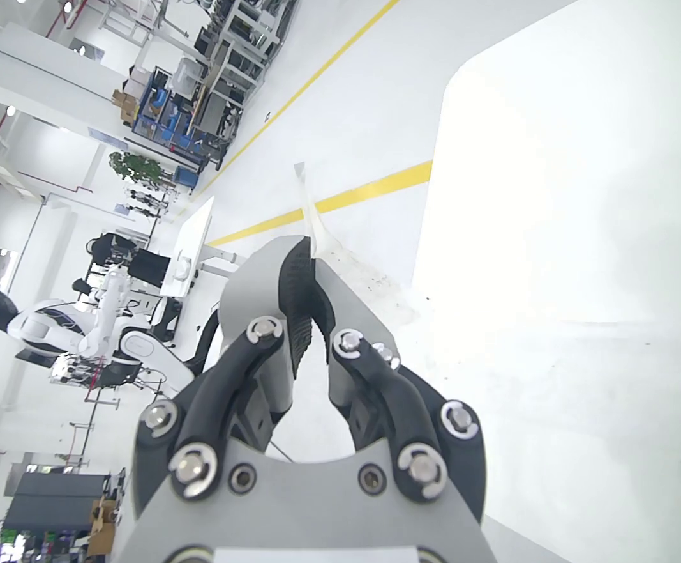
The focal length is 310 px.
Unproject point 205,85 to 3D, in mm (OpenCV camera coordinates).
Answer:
(-2050, -2992, 4257)

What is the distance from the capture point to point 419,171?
131.9cm

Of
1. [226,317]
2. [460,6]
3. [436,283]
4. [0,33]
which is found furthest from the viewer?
[0,33]

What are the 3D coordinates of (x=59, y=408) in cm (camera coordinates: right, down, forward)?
(-599.6, 274.9, 586.7)

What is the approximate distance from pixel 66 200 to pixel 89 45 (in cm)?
327.9

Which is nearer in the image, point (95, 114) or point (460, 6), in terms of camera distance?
point (460, 6)

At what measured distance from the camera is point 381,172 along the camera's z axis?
1.508 metres

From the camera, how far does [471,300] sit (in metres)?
0.375

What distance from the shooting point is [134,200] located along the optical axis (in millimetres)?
6601

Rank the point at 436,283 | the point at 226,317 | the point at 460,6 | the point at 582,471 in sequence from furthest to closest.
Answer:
1. the point at 460,6
2. the point at 436,283
3. the point at 582,471
4. the point at 226,317

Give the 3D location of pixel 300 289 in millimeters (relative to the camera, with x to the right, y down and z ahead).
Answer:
(-15, 3, 119)

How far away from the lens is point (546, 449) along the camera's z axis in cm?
28.5

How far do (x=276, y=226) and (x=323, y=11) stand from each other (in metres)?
2.386

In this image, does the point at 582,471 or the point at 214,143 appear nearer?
the point at 582,471

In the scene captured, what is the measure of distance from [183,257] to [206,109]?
12.963 feet

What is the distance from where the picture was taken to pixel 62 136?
574.7cm

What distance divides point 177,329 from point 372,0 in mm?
4134

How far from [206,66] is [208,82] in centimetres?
38.1

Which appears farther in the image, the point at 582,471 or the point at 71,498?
the point at 71,498

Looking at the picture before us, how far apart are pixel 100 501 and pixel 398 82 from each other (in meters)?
6.857

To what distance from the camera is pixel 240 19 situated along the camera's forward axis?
3.656 m

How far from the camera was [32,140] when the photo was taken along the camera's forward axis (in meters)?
5.508

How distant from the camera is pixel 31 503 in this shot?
392.8 centimetres
